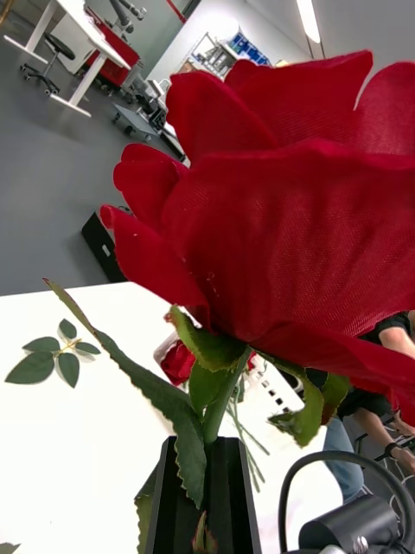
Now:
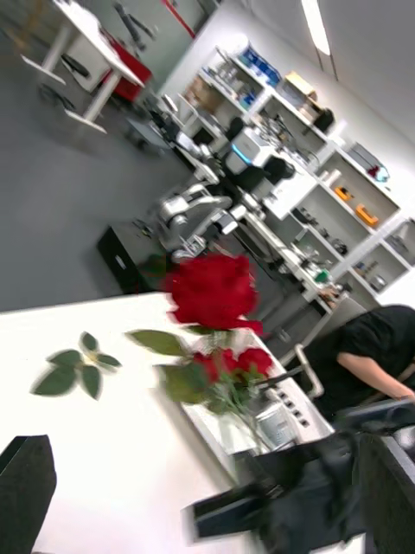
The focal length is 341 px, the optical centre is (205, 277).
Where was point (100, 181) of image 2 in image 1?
[85, 167]
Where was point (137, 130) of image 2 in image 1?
[124, 115]
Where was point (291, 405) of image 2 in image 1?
[273, 393]
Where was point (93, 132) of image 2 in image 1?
[78, 116]
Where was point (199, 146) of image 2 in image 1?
hidden
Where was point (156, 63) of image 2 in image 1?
[144, 47]
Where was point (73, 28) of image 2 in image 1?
[58, 6]
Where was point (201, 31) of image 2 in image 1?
[191, 16]
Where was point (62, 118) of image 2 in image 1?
[46, 101]
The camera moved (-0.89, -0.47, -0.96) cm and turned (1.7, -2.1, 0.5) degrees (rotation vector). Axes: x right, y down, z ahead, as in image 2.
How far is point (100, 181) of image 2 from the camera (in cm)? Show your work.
In image 1: (85, 167)
Lens distortion: small
Without the rotation = (85, 167) rotated by (-1.7, 2.1, -0.5) degrees = (99, 180)
Disparity in x = 99 - 100 = -1 px, too small to triangulate
Depth by eye ≈ 318.4 cm
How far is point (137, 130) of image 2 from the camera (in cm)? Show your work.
In image 1: (124, 115)
Lens distortion: small
Without the rotation = (124, 115) rotated by (-1.7, 2.1, -0.5) degrees = (137, 129)
Disparity in y = 129 - 130 = -1 px, too small to triangulate
Depth by eye ≈ 500.8 cm
